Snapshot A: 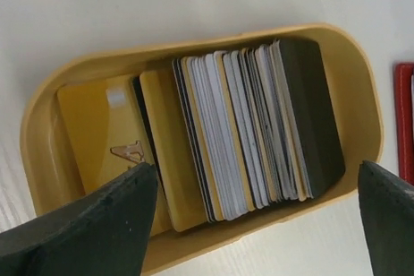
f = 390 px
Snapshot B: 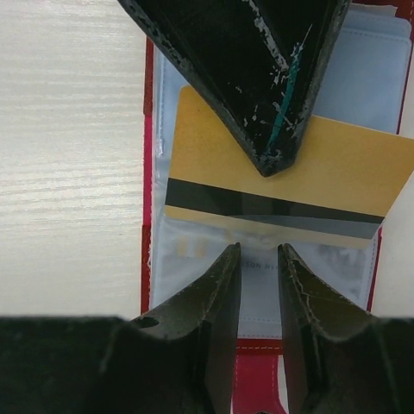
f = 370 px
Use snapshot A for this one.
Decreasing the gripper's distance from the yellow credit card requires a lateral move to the left.
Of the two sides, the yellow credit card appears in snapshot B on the right.
